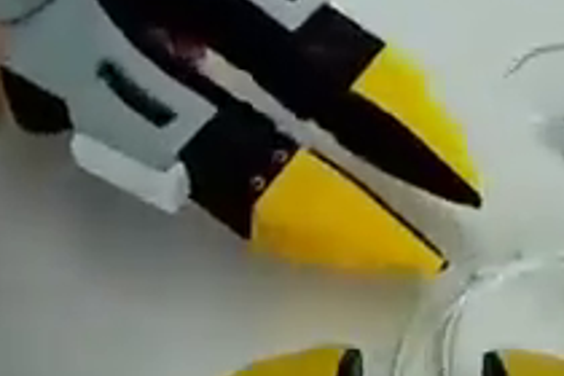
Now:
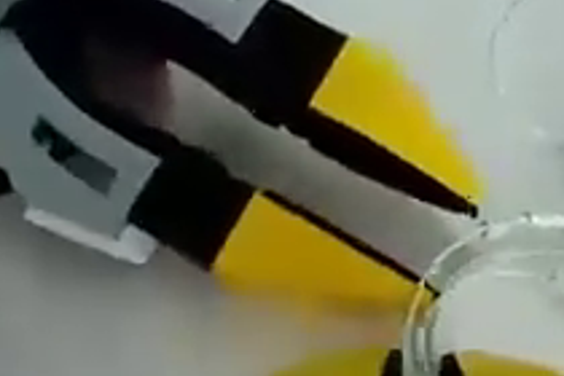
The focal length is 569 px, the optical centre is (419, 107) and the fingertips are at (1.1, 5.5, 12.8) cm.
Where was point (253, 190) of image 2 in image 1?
[299, 146]
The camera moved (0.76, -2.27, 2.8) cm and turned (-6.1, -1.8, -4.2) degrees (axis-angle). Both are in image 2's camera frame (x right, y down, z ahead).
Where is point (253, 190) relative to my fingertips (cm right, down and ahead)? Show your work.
Match in image 1: (299, 146)
Lens distortion: small
With the camera's turn undone = (299, 146) rotated by (6.1, 1.8, 4.2) degrees = (317, 77)
Disparity in y = 77 - 190 = -113 px
Pixels from centre = 77 - 107 = -30 px
Depth = (focal length * move down - pixels from centre * move ahead) / disparity = (569 * (-2.27) - (-30) * 2.8) / (-113) = (-1291.63 - (-84)) / (-113) = -1207.63 / (-113) = 10.7 cm
Right of the camera = (x - centre x) * depth / focal length = (253 - 419) * 10.7 / 569 = -3.1 cm
Down from the camera = (y - centre y) * depth / focal length = (190 - 107) * 10.7 / 569 = 1.6 cm
Offset = (right, down, depth) - fingertips = (-3.1, 1.6, 10.7) - (1.1, 5.5, 12.8) = (-4.2, -3.9, -2.1) cm
Between the fingers? no
